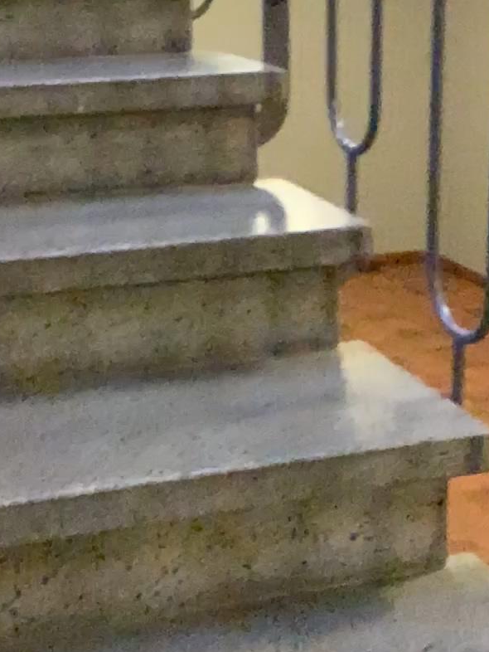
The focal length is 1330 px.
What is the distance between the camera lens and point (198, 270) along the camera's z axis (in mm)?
1619

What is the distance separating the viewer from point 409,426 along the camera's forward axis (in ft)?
4.73

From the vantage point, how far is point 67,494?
131 centimetres

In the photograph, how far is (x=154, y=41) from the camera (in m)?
2.06

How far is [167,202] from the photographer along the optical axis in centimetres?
179

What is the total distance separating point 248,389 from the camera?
1564mm

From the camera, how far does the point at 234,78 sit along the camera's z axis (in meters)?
1.86
